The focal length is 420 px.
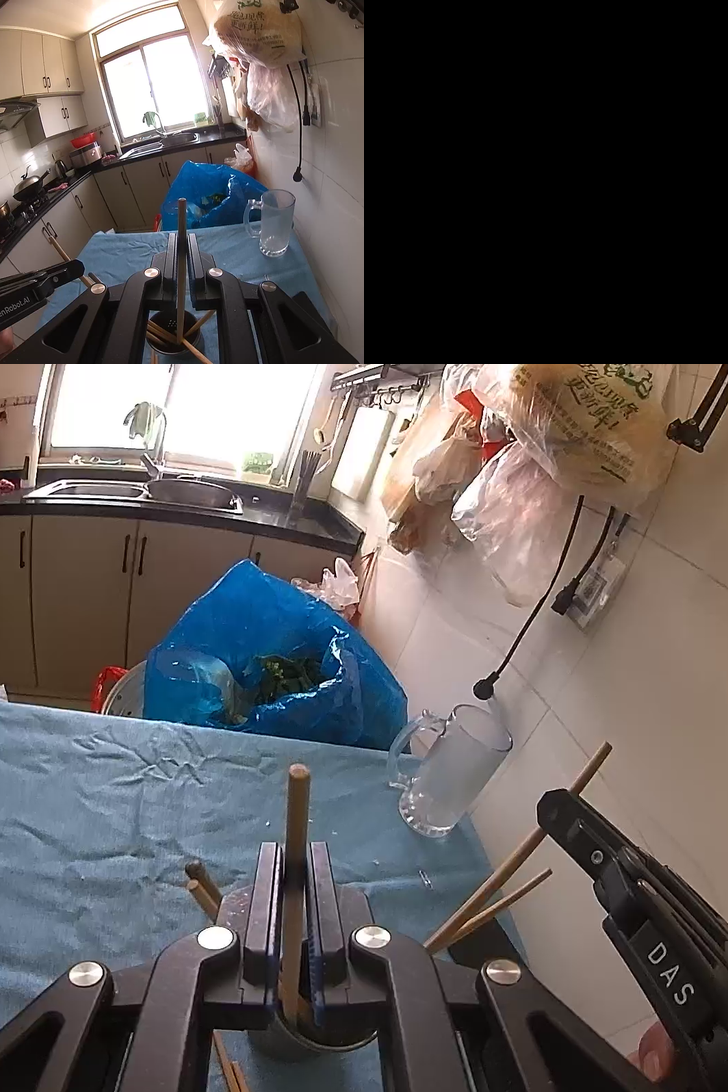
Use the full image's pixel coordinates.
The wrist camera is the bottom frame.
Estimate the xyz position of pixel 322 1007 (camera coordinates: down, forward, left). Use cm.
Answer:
(5.0, 6.3, 0.6)

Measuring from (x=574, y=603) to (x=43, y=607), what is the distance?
1495 mm

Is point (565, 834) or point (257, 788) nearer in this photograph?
point (565, 834)

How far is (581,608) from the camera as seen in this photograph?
1.764 ft

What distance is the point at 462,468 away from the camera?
71.5cm

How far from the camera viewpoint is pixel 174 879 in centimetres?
33.3

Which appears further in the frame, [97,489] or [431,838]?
[97,489]

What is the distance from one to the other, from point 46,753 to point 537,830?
0.465 m

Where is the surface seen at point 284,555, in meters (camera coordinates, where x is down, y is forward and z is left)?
(-0.562, 1.265, 0.242)

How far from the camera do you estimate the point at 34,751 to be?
1.176ft

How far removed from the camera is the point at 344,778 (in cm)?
53.3

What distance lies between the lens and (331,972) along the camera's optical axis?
7.0 cm

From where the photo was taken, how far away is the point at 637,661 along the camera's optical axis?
463 millimetres

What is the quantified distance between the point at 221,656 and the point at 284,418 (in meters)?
1.433

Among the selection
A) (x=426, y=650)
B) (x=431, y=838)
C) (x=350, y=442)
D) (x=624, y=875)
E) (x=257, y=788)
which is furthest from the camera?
(x=350, y=442)

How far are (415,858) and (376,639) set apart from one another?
77.5cm

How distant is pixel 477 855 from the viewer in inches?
20.37

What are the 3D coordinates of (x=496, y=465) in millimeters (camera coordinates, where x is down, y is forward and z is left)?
(-386, 515, -213)

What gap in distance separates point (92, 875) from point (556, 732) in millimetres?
609

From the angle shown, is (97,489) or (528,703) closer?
(528,703)

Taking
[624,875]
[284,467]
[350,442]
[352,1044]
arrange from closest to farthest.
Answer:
[624,875]
[352,1044]
[350,442]
[284,467]

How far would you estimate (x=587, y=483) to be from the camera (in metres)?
0.415

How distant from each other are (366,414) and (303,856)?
64.55 inches
